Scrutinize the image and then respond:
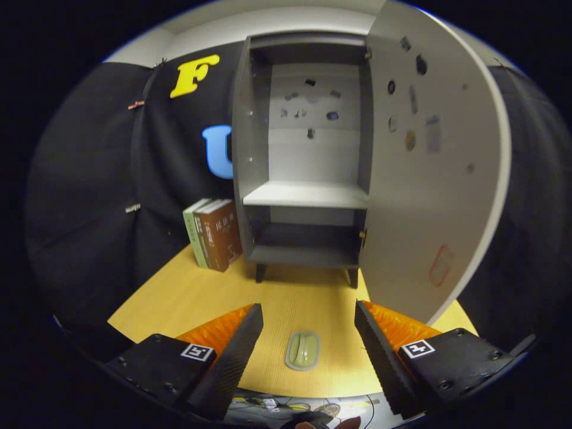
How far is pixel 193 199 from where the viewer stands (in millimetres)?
852

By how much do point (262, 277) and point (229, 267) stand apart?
140 millimetres

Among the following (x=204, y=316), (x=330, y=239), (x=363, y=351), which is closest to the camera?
(x=363, y=351)

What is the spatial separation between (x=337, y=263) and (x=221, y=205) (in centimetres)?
41.4

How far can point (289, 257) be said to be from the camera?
57.3cm

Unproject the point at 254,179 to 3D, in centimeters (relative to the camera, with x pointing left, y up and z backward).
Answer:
(9.6, 12.2, -57.6)

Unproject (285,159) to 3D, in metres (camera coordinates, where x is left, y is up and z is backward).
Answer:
(0.007, 0.234, -0.707)

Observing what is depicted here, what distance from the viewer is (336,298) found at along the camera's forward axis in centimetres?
51.0

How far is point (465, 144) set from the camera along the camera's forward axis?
0.10m

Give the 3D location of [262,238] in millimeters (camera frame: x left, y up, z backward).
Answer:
(86, -98, -694)

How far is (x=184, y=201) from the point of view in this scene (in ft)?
2.78

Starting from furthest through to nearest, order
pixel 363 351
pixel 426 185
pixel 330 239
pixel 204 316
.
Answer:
pixel 330 239
pixel 204 316
pixel 363 351
pixel 426 185

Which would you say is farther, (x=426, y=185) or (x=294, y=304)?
(x=294, y=304)

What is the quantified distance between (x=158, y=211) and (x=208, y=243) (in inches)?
17.73

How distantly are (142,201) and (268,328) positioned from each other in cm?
84.4

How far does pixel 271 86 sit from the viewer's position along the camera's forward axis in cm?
58.7

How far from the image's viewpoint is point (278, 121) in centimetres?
64.8

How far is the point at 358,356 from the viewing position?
30.9 centimetres

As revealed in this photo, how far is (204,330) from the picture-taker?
97mm

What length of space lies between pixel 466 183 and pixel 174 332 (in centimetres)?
65.4

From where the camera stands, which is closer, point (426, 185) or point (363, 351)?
point (426, 185)

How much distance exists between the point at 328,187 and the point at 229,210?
340 millimetres
